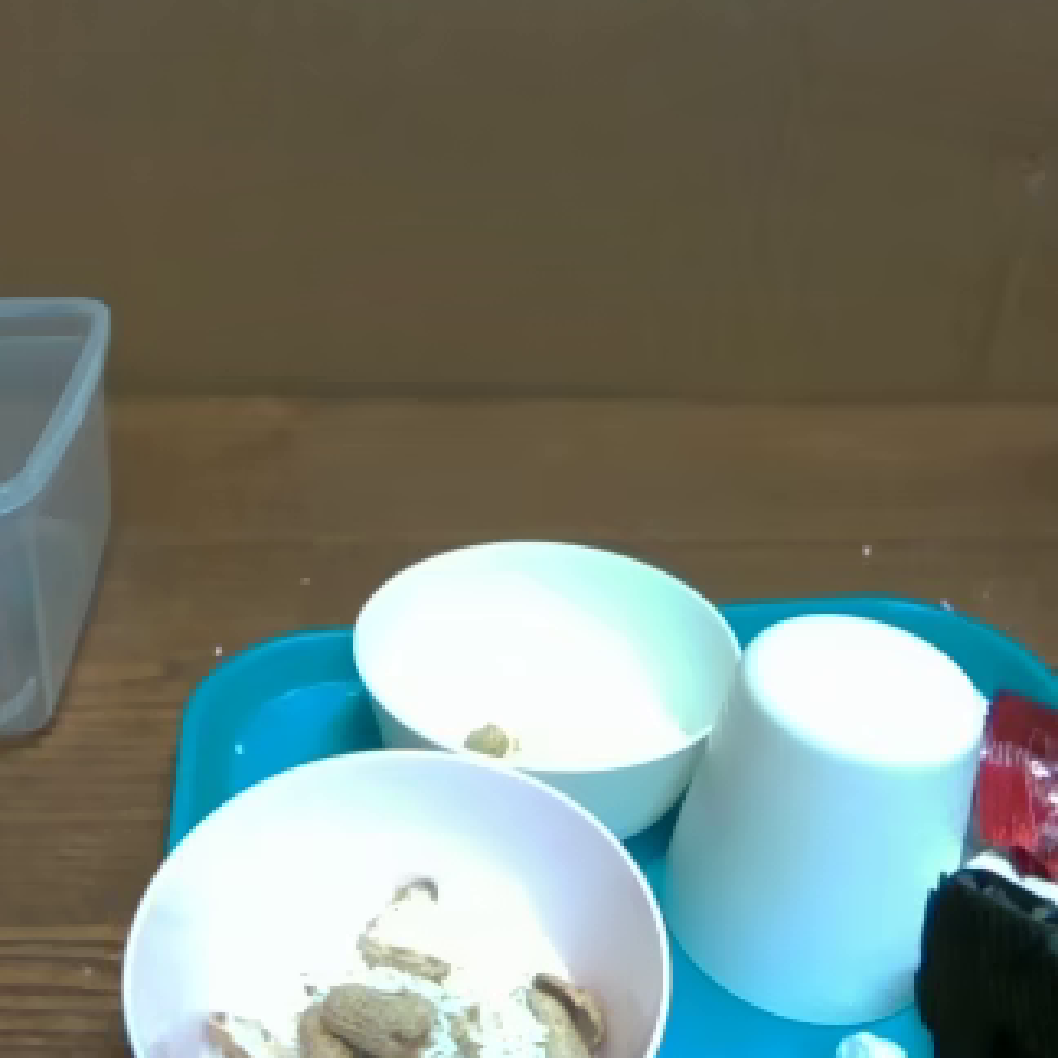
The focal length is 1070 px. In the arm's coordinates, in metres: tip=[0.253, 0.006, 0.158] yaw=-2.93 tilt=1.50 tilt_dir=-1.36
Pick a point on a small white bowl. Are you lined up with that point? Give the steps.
Small white bowl: pixel (543, 641)
Where the gripper would land if it went straight down: below the image
Gap right in the image ≈ 0.048 m
Gap up in the image ≈ 0.240 m
Image right, in the arm's axes = (cos(yaw), sin(yaw)) = (cos(-2.93), sin(-2.93)) = (-0.978, -0.210)
Image up, in the arm's axes = (-sin(yaw), cos(yaw)) = (0.210, -0.978)
Move = gap right × image right + gap up × image up = 0.048 × (-0.978, -0.210) + 0.240 × (0.210, -0.978) = (0.003, -0.245) m
Target = tip + move = (0.253, 0.006) + (0.003, -0.245) = (0.256, -0.239) m
Length of the move = √(0.003² + (-0.245)²) = 0.245 m
Lined up (within 0.02 m)? 0.245 ≥ 0.02, so no
